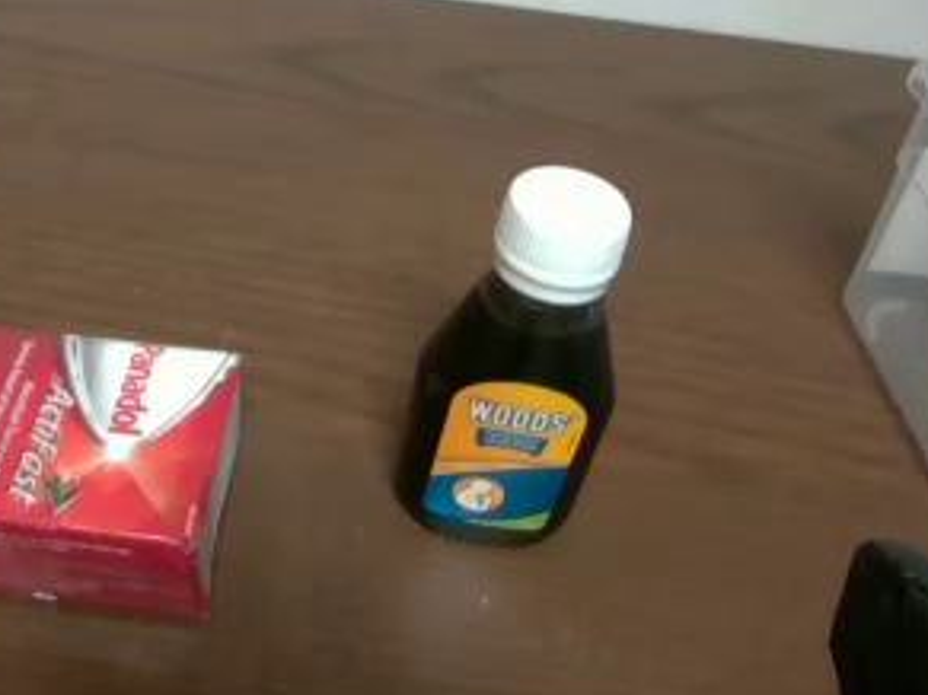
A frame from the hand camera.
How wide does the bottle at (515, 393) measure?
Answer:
I'd put it at 5 centimeters.
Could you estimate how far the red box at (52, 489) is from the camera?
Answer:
26 centimeters or so.
